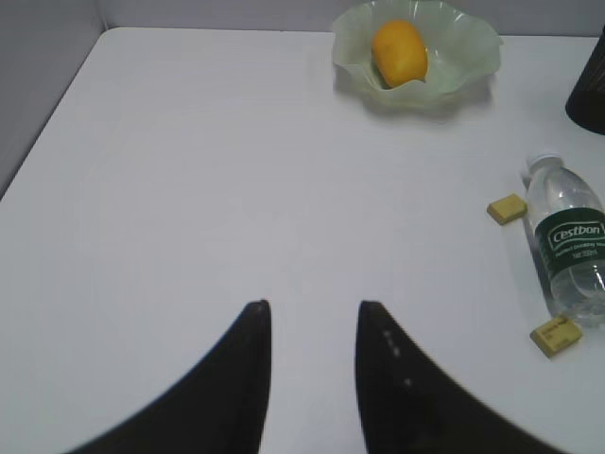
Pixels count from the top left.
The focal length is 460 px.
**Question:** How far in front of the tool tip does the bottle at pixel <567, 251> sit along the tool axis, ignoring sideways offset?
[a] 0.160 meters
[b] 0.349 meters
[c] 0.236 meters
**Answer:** [c]

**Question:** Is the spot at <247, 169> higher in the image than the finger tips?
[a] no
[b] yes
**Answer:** [b]

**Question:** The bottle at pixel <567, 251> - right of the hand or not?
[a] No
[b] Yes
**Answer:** [b]

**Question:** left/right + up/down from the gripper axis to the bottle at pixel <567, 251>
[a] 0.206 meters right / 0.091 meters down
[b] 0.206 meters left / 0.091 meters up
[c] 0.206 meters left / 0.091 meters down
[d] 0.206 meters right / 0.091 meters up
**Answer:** [a]

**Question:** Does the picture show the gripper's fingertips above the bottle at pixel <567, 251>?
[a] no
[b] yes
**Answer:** [a]

